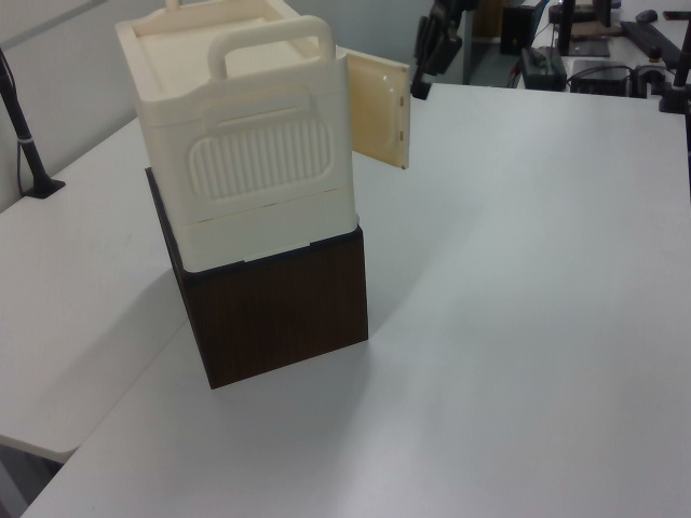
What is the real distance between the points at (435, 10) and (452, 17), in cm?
5.2
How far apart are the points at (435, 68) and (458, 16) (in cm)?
7.0
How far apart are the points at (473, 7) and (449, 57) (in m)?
0.071
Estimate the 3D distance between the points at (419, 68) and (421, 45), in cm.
3.1
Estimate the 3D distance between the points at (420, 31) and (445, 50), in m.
0.101
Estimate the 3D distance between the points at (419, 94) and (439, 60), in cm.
5.2
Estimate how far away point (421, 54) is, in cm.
91.4
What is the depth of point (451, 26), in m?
0.848
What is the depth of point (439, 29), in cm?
85.9
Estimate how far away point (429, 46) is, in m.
0.879
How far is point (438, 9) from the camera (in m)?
0.878
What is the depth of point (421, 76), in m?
0.904
